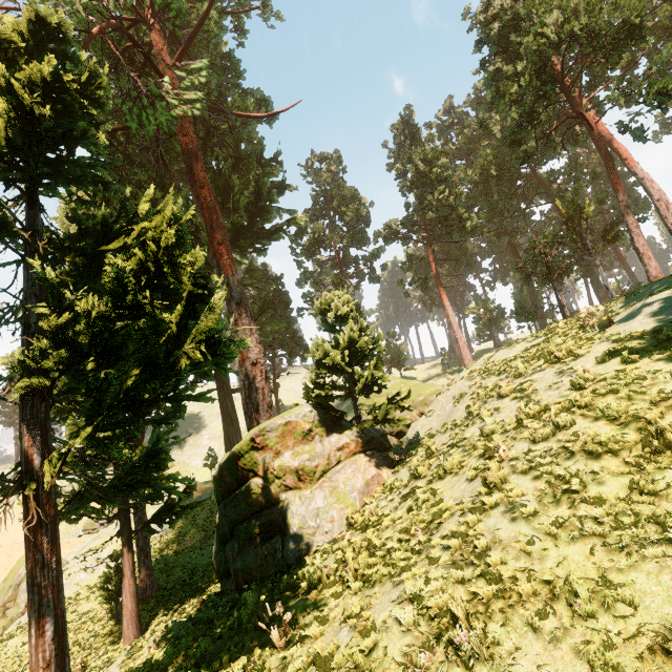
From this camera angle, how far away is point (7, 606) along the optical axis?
80.0ft

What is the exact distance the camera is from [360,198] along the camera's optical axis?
44000 millimetres

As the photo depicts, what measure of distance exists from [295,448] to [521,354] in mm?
11067

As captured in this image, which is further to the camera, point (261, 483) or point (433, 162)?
point (433, 162)

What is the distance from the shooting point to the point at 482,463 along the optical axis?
845 cm

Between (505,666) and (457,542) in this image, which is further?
(457,542)

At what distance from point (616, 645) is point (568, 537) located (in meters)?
1.57

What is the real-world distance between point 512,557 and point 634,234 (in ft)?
70.6

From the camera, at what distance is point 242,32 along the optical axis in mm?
31359

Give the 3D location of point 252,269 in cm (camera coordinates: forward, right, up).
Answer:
(4050, -1006, 804)

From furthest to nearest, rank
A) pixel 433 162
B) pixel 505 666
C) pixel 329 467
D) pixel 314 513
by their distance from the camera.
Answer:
pixel 433 162
pixel 329 467
pixel 314 513
pixel 505 666

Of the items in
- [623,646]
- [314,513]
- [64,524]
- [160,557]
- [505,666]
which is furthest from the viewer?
[64,524]

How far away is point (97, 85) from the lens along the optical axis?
878 centimetres

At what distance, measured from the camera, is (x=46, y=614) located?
19.3 ft

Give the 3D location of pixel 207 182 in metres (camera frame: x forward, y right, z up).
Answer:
(19.62, -7.51, 8.98)

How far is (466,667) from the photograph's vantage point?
428cm

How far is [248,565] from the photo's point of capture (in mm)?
12773

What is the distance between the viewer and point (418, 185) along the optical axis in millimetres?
36406

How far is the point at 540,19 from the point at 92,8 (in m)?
24.1

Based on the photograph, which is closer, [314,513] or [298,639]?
[298,639]

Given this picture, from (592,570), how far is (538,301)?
142 feet

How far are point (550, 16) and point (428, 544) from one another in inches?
979

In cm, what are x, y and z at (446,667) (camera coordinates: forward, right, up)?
(436, 144, -430)
